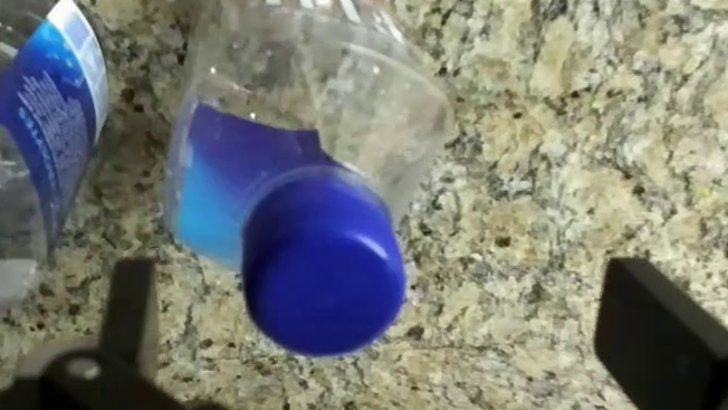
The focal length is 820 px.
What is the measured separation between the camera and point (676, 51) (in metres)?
0.34

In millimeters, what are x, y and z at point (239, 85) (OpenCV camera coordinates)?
(-29, -28, 190)

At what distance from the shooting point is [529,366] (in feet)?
1.24

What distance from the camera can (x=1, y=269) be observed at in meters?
0.18

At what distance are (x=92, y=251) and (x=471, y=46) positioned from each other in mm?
177

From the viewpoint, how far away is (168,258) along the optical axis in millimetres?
346

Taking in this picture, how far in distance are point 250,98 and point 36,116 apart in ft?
0.20

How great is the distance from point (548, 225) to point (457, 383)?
0.08 meters

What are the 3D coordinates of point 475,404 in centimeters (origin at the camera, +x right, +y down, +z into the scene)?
(4.5, 8.4, 35.6)

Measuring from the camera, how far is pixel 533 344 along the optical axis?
39.2 cm

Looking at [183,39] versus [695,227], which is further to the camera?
[695,227]

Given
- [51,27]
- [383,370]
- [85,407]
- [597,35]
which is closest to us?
[85,407]

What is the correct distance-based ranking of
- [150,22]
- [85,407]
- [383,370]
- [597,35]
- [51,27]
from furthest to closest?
[383,370] > [597,35] > [150,22] > [51,27] > [85,407]

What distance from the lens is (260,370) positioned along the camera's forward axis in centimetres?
36.7

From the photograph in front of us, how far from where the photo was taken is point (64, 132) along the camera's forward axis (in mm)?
220

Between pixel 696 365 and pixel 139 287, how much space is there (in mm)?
91

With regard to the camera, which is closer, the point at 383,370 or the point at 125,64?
the point at 125,64

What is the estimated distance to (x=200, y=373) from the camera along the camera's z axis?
1.198 ft

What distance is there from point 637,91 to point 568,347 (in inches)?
4.79

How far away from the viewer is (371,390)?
36.0 cm

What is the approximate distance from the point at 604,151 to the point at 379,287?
0.22 m

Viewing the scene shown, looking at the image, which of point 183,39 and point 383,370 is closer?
point 183,39

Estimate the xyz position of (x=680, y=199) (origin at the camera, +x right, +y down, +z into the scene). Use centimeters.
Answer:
(12.9, -0.2, 36.8)
